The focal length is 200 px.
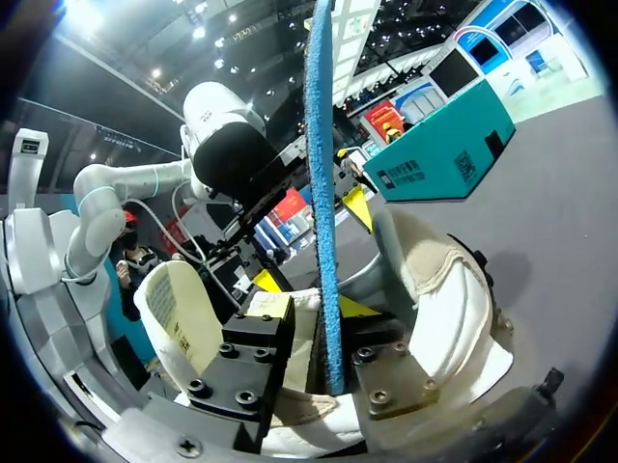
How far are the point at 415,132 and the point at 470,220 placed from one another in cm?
16.4

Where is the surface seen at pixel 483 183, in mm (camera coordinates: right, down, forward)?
(281, -64, 249)

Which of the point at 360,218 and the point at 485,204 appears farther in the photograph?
the point at 485,204

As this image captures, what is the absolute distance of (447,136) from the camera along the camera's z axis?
9.96 inches

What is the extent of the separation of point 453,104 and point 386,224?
0.325 meters

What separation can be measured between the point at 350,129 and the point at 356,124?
34.0 cm

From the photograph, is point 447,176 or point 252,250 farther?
point 447,176

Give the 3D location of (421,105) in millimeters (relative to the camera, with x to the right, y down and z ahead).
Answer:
(3888, -4212, 5774)

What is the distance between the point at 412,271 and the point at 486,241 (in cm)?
16.8

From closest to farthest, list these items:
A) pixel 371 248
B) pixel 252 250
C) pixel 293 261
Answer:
pixel 252 250 < pixel 371 248 < pixel 293 261

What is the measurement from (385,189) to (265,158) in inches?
18.12

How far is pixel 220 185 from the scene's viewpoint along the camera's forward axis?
6.87 inches

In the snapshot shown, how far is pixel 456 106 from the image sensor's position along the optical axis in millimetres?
248

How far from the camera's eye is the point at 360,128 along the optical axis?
23.206ft

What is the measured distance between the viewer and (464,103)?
24.9 cm

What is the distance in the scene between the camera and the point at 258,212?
20.6cm

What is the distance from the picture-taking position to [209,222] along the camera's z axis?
16.375 ft

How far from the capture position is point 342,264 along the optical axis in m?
0.429

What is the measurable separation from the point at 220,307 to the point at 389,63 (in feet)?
30.326

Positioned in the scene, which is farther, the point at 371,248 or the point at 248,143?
the point at 371,248

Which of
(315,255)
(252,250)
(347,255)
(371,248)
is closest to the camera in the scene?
(252,250)

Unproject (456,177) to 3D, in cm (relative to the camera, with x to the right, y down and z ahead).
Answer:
(22.7, -7.2, 26.4)

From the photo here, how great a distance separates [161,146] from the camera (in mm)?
4742
